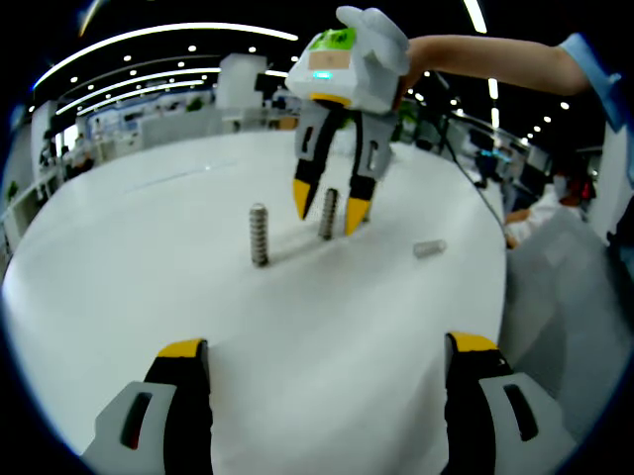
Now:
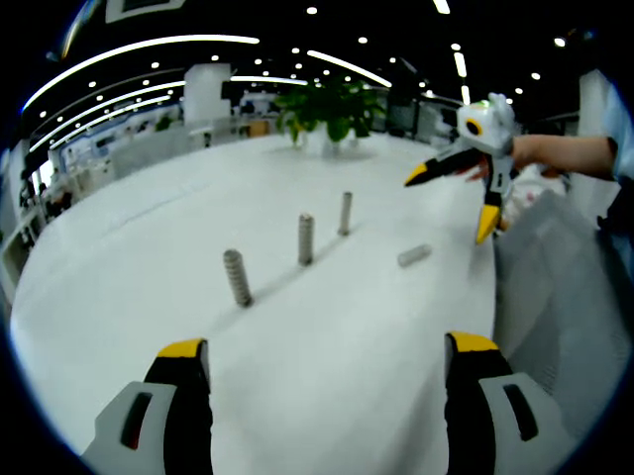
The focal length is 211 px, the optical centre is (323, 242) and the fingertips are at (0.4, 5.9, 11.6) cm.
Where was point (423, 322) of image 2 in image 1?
[433, 309]
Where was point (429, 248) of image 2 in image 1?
[444, 245]
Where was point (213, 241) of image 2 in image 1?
[236, 209]
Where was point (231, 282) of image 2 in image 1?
[252, 237]
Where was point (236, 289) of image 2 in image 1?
[255, 245]
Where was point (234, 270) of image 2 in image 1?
[258, 224]
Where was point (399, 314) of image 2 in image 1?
[411, 302]
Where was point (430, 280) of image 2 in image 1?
[442, 274]
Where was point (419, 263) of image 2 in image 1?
[433, 257]
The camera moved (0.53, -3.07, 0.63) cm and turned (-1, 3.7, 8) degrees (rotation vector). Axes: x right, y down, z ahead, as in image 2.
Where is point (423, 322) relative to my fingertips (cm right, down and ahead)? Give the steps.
Match in image 1: (433, 309)
Lens distortion: too large to triangulate
Depth ≈ 17.0 cm
Right of the camera ≈ 9.3 cm
Down from the camera ≈ 7.4 cm
Offset = (right, down, depth) - fingertips = (9.3, 7.4, 17.0) - (0.4, 5.9, 11.6) = (8.9, 1.5, 5.4) cm
Would the fingertips close on that exact spot? no
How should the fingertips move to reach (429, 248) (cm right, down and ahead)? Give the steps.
Match in image 1: (444, 245)
Lens distortion: too large to triangulate
Depth ≈ 25.2 cm
Right of the camera ≈ 13.9 cm
Down from the camera ≈ 0.8 cm
Offset = (right, down, depth) - fingertips = (13.9, 0.8, 25.2) - (0.4, 5.9, 11.6) = (13.5, -5.1, 13.6) cm
Would the fingertips close on that exact spot? no
